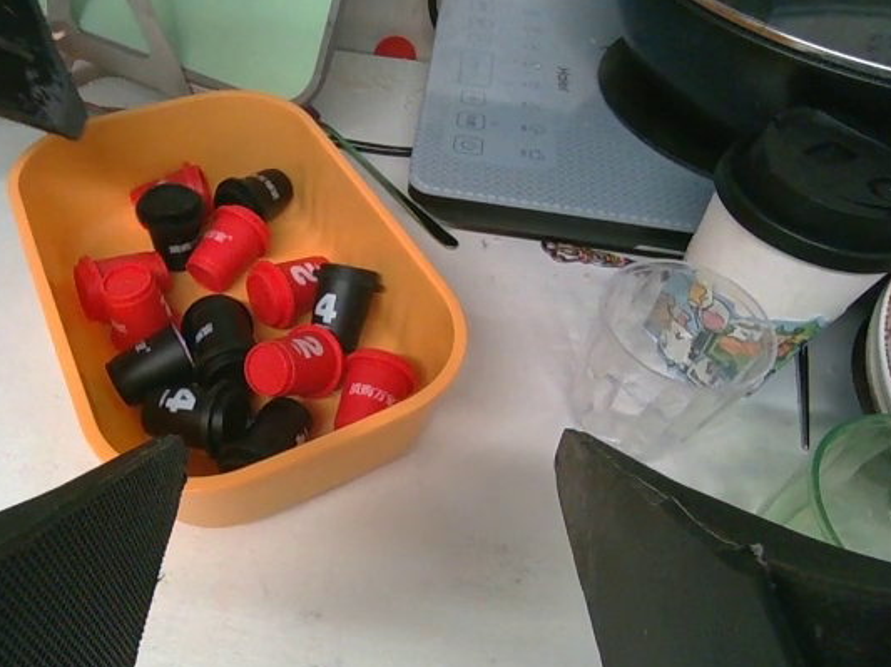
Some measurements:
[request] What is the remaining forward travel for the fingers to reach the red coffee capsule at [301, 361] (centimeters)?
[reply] 11.1
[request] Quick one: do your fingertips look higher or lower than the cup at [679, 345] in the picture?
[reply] lower
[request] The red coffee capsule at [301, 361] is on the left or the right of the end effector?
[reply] left
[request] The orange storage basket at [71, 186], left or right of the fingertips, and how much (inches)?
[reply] left: 6.4
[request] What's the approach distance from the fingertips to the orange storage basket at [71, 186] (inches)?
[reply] 9.2
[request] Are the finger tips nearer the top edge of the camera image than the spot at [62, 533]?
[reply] yes
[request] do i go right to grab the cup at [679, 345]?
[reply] yes
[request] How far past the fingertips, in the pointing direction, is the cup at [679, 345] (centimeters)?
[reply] 14.0
